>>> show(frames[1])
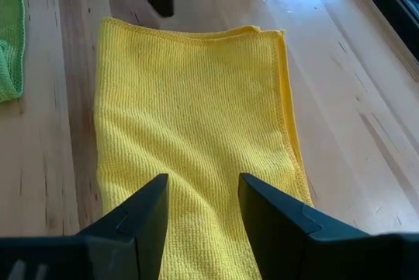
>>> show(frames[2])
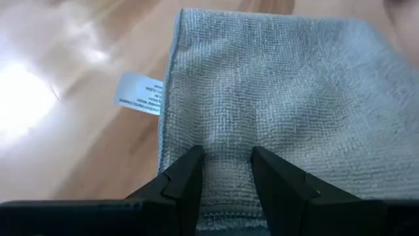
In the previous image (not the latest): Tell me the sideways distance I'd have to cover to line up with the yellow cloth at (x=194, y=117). I'd say 0.1 cm left.
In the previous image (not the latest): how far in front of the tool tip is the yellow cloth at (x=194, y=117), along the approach It's 10.4 cm.
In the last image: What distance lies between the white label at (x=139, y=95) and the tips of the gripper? Distance is 6.5 cm.
